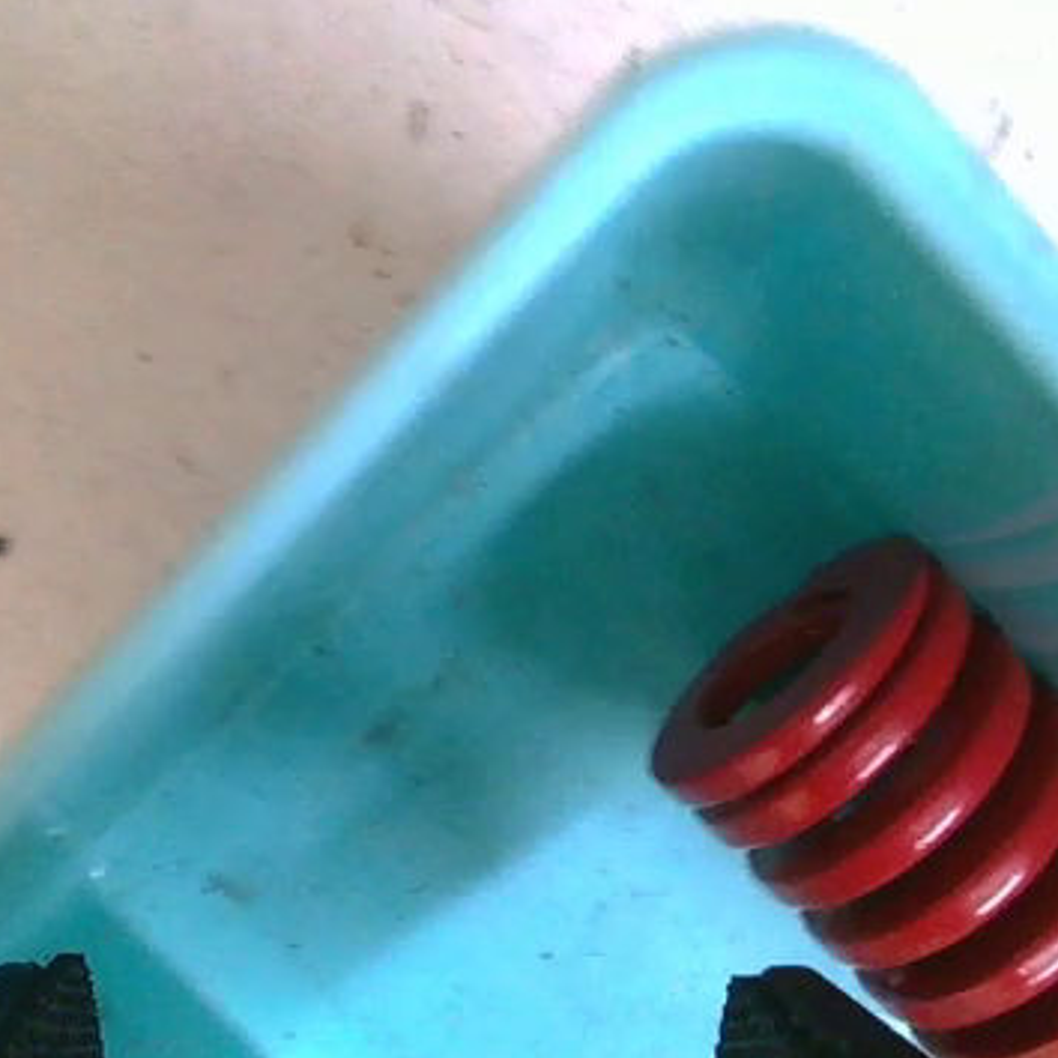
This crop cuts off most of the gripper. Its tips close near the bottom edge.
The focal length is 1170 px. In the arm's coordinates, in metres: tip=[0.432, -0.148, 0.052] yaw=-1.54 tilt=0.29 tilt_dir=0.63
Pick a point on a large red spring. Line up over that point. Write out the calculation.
Large red spring: pixel (990, 865)
Spot straight below the gripper: (469, 875)
Error right in the image: about 0.043 m
Error up in the image: about 0.017 m
Image right, in the arm's axes = (cos(yaw), sin(yaw)) = (cos(-1.54), sin(-1.54)) = (0.031, -1.000)
Image up, in the arm's axes = (-sin(yaw), cos(yaw)) = (1.000, 0.031)
Move = error right * image right + error up * image up = 0.043 * (0.031, -1.000) + 0.017 * (1.000, 0.031) = (0.018, -0.042) m
Target = tip + move = (0.432, -0.148) + (0.018, -0.042) = (0.450, -0.190) m
Distance to move = sqrt(0.018^2 + (-0.042)^2) = 0.046 m
Already lined up (within 0.02 m)? 0.046 >= 0.02, so no
